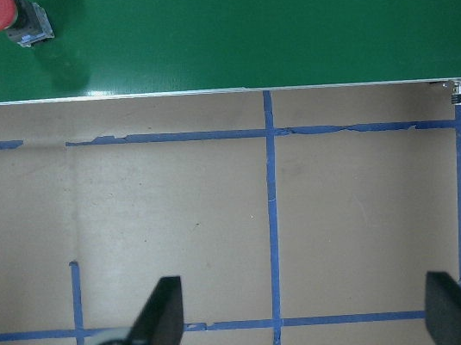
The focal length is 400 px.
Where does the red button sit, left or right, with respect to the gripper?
left
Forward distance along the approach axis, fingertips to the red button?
21.2cm
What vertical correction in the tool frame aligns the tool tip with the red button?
15.5cm up
